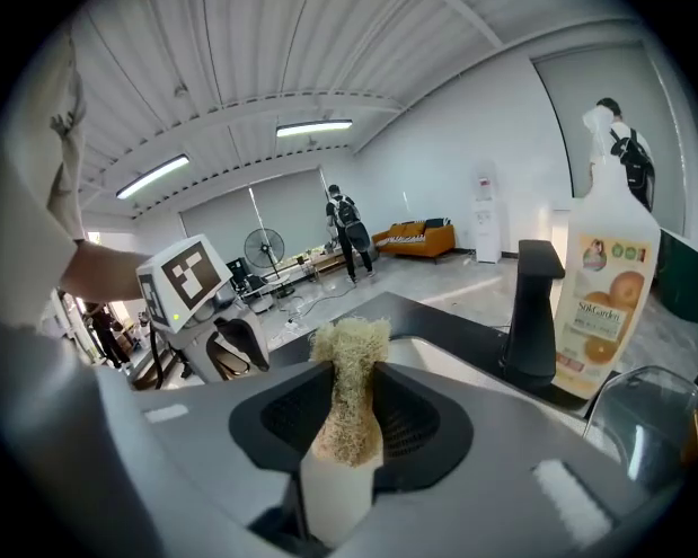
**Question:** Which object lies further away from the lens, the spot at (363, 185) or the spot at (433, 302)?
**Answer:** spot at (363, 185)

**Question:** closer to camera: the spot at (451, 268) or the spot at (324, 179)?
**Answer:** spot at (451, 268)

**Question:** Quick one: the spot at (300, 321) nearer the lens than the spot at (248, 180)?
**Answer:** Yes

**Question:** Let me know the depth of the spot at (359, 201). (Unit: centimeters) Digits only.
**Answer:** 399

